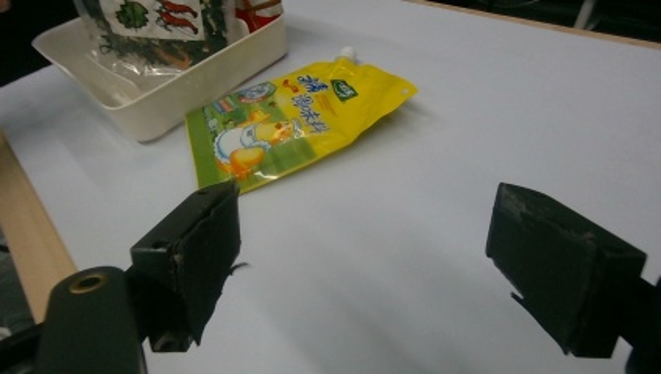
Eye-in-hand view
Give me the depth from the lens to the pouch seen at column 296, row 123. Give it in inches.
Roughly 11.8 inches.
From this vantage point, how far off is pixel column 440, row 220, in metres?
Roughly 0.238 metres.
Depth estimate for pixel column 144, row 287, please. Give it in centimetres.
Roughly 6.6 centimetres.
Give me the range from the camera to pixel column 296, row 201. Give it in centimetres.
Roughly 26.8 centimetres.
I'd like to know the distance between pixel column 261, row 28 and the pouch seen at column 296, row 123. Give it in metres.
Roughly 0.145 metres.
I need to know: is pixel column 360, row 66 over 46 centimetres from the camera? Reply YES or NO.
NO.
